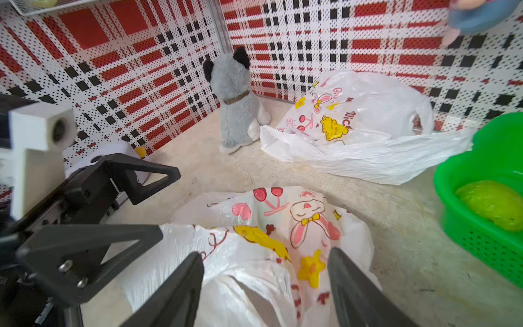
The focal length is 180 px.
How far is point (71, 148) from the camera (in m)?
0.522
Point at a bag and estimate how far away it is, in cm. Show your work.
Position in the image: (346, 131)
Endpoints: (288, 111), (471, 145)
Apparent span = sqrt((471 - 288)^2 + (145 - 111)^2) = 186 px
Actual span ≈ 39.6 cm
Depth = focal length * actual span / apparent span = 180 * 39.6 / 186 = 38.3 cm
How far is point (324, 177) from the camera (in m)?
0.411
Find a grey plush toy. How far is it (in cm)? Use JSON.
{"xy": [227, 74], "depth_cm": 46.6}
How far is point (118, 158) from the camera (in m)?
0.229
